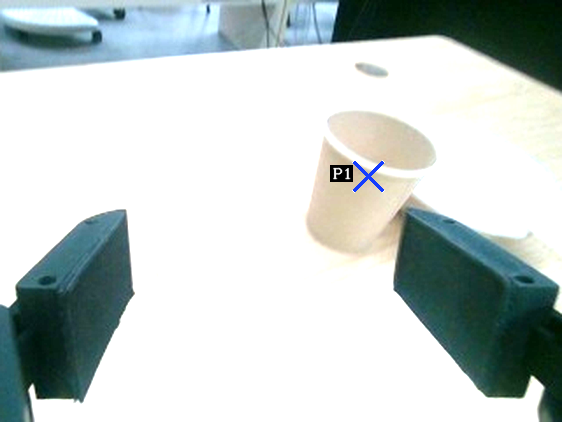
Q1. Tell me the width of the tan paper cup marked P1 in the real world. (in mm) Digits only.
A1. 64

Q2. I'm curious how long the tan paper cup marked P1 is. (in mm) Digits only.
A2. 98

